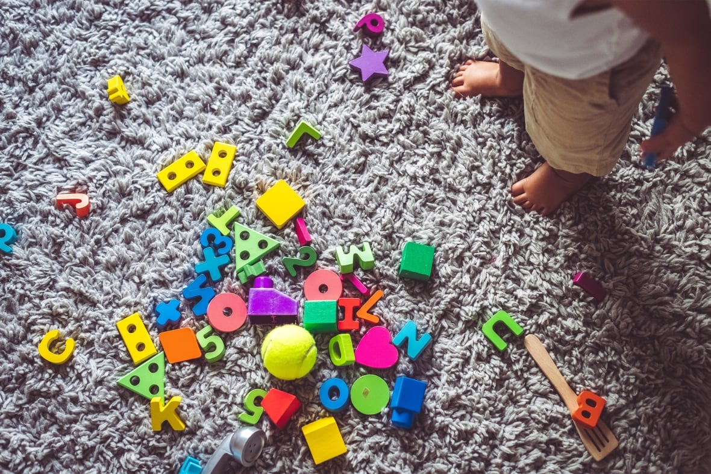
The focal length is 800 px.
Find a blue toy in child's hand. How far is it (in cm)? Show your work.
Pixel: (660, 122)
Edge pixels: (648, 169), (668, 87)
Apparent span = sqrt((668 - 648)**2 + (169 - 87)**2) = 84 px
True span ~ 8.6 cm
Distance from the camera = focal length * true span / apparent span = 800 * 8.6 / 84 = 81.9 cm
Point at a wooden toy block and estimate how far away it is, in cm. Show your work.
Pixel: (137, 338)
Edge pixels: (126, 316), (146, 359)
Apparent span = sqrt((146 - 126)**2 + (359 - 316)**2) = 47 px
True span ~ 5.8 cm
Distance from the camera = focal length * true span / apparent span = 800 * 5.8 / 47 = 98.7 cm
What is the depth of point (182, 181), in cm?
104.4
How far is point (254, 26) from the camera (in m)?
1.102
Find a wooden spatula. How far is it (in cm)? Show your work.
Pixel: (588, 436)
Edge pixels: (528, 335), (607, 453)
Apparent span = sqrt((607 - 528)**2 + (453 - 335)**2) = 142 px
True span ~ 17.0 cm
Distance from the camera = focal length * true span / apparent span = 800 * 17.0 / 142 = 95.8 cm
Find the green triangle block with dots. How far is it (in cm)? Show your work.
Pixel: (147, 378)
Edge pixels: (129, 389), (165, 365)
Apparent span = sqrt((165 - 129)**2 + (389 - 365)**2) = 43 px
True span ~ 5.4 cm
Distance from the camera = focal length * true span / apparent span = 800 * 5.4 / 43 = 100.5 cm
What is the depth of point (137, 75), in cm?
109.7
